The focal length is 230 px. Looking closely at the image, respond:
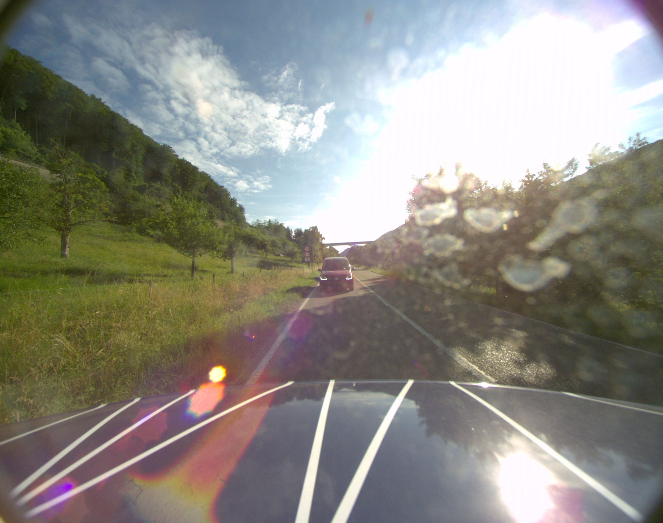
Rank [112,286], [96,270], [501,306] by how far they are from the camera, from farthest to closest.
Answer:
1. [96,270]
2. [112,286]
3. [501,306]

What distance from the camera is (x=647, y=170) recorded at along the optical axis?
25.3ft

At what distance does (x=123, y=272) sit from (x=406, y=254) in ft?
64.4

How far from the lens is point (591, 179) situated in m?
8.62

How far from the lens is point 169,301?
603cm

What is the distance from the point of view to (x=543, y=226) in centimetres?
890

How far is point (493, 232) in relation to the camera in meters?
11.4

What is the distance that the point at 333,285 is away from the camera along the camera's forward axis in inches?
455

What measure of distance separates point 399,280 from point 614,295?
1127 centimetres

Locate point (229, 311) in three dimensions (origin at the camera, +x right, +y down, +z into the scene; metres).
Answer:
(-3.17, 1.45, 7.13)

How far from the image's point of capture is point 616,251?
668 cm

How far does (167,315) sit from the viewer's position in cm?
595

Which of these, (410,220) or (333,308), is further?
(410,220)

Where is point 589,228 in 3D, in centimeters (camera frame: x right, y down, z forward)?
(772, -107, 701)

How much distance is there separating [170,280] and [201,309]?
9544mm

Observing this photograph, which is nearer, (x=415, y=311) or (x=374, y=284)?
(x=415, y=311)

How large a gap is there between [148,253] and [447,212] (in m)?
27.4

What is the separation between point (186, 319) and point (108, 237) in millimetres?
36039

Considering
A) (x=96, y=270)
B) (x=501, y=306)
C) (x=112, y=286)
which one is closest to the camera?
(x=501, y=306)

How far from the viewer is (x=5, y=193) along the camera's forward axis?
279 inches

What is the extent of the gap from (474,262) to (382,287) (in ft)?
16.5

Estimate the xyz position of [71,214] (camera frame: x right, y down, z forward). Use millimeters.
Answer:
(-16873, -3210, 15034)

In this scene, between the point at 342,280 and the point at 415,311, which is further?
the point at 342,280
